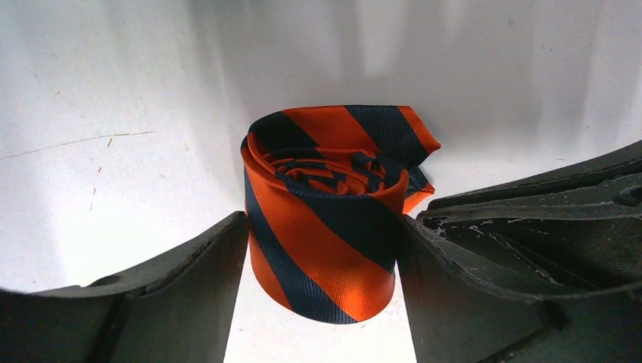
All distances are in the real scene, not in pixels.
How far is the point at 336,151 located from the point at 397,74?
50 millimetres

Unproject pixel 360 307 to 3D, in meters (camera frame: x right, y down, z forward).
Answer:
(0.015, 0.050, 0.129)

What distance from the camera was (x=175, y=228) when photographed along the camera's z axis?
0.666 ft

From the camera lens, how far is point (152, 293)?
0.068 m

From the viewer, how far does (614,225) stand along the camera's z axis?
0.290 ft

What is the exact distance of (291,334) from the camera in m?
0.222

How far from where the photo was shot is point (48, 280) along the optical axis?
0.224 meters

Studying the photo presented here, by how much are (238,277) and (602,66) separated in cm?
19.7

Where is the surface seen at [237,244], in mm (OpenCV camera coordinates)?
(-35, 26, 134)

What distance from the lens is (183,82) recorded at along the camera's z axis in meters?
0.175

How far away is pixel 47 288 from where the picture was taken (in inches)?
8.89

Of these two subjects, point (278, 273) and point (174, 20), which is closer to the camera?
point (278, 273)

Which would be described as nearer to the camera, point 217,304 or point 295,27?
point 217,304

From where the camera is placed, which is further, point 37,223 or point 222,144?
point 37,223

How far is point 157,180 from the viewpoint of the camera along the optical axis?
7.63 inches

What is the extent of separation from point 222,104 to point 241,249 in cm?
8.3

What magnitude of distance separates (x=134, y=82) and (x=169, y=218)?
82 mm
